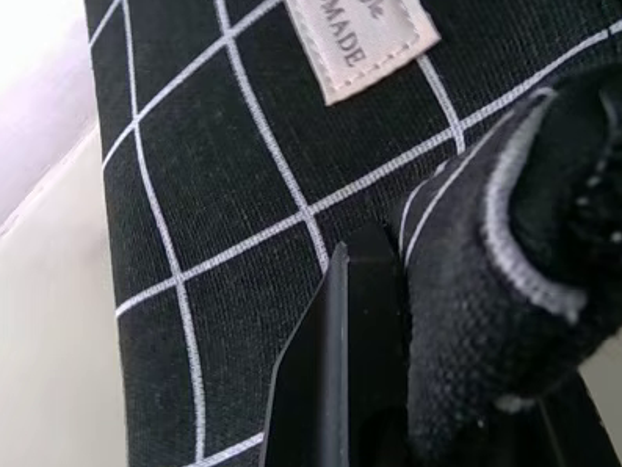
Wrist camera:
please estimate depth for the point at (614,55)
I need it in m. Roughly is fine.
0.09
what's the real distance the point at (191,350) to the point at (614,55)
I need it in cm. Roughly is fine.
11
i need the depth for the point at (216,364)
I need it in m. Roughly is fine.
0.14
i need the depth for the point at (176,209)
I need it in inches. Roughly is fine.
6
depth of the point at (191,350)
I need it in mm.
149
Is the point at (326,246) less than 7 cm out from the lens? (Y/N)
N
